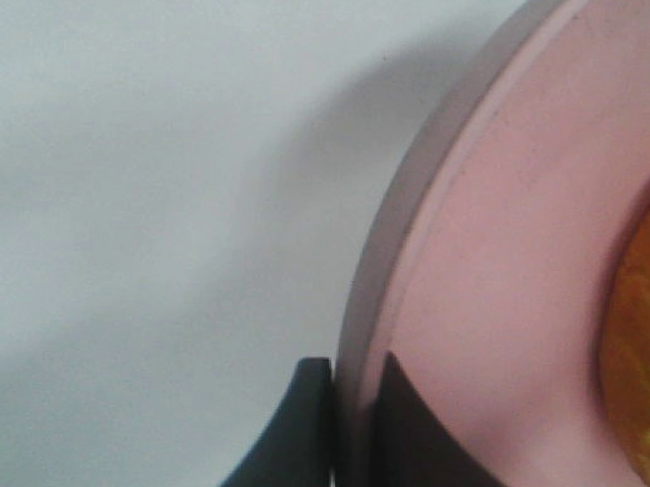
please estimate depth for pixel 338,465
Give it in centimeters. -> 9.8 cm
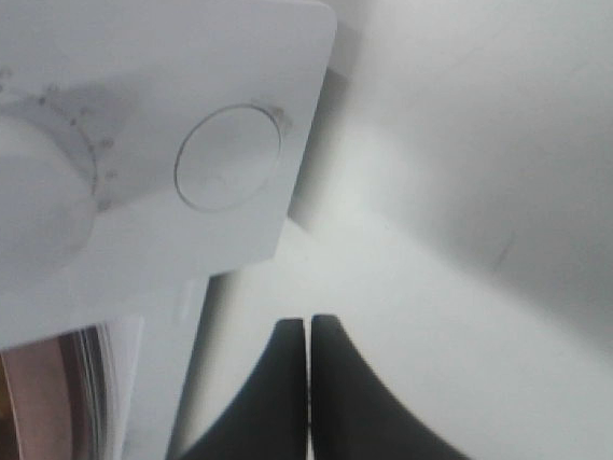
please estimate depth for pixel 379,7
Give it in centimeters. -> 16.1 cm
